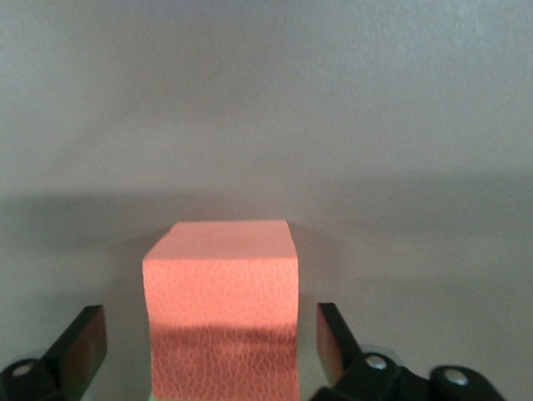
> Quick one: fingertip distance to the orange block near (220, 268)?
Approx. 36 mm
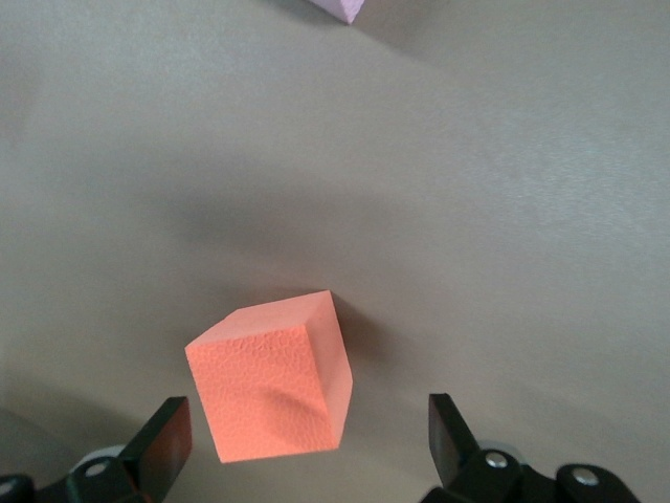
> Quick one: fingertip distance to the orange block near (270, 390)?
Approx. 20 mm
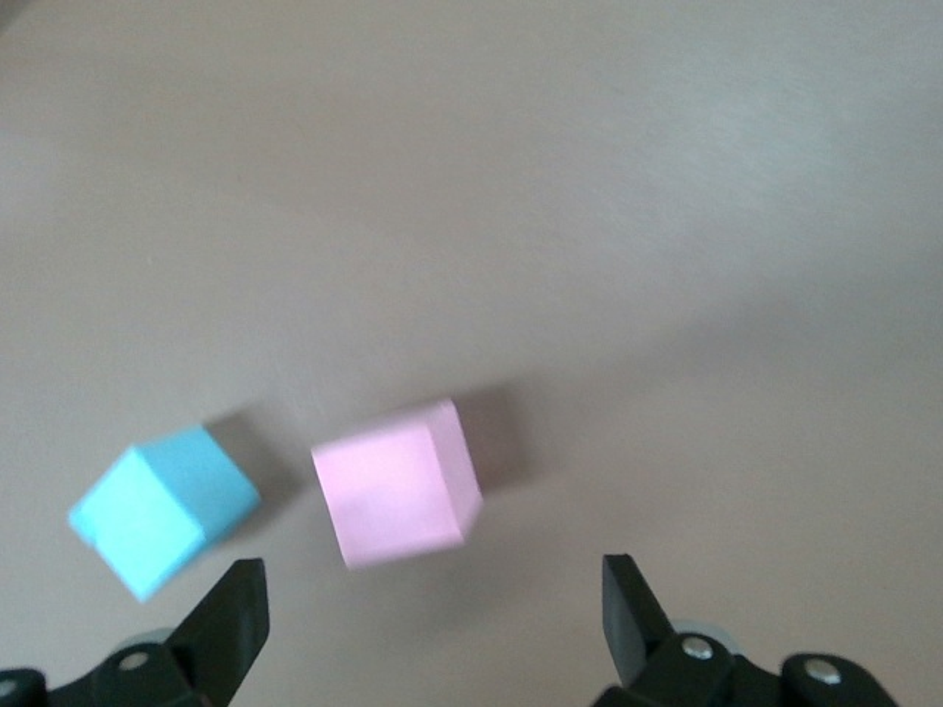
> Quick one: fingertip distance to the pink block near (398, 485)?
Approx. 110 mm
